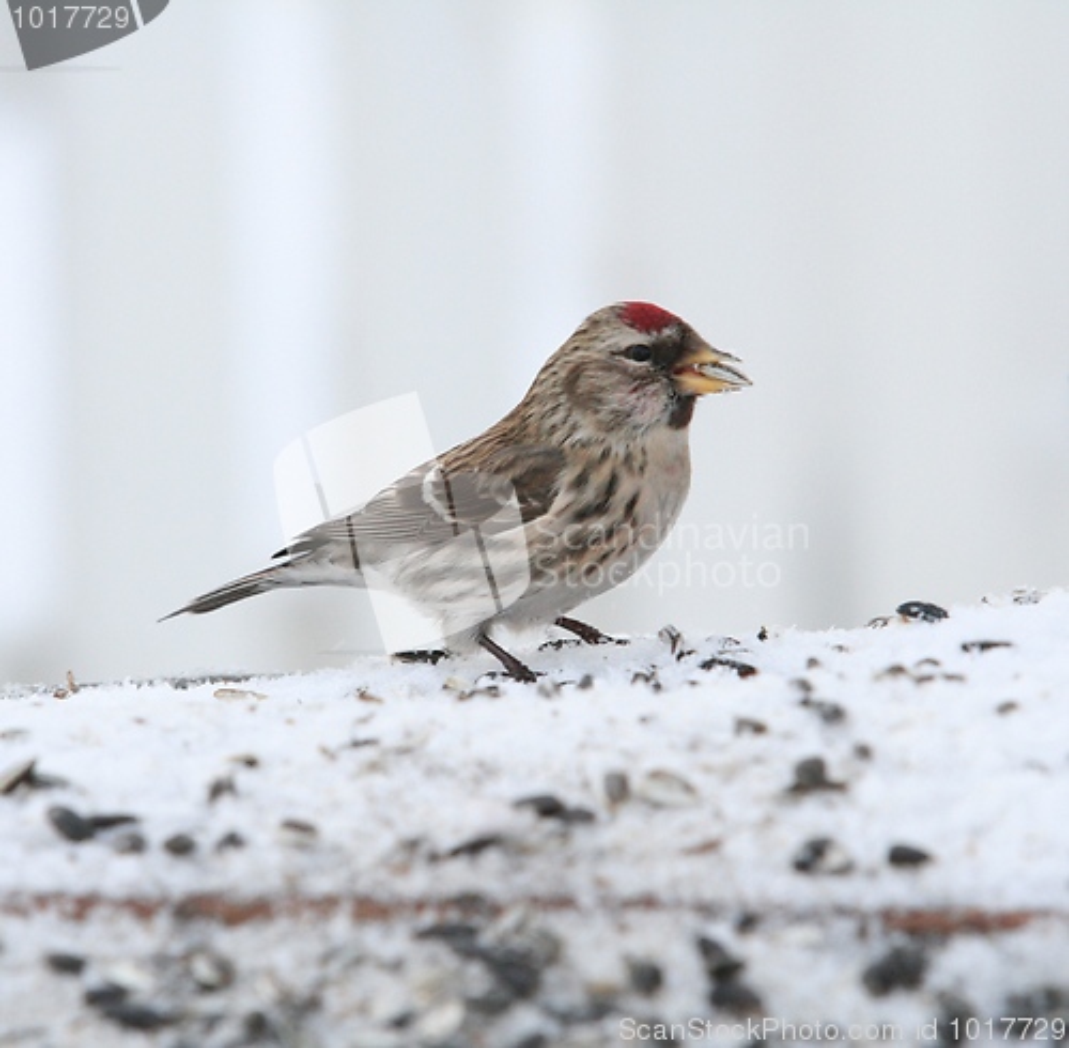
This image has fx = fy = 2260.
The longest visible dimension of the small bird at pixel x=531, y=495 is 0.126 m.
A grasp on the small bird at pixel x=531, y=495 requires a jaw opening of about 0.049 m.
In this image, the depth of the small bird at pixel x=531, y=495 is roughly 0.454 m.
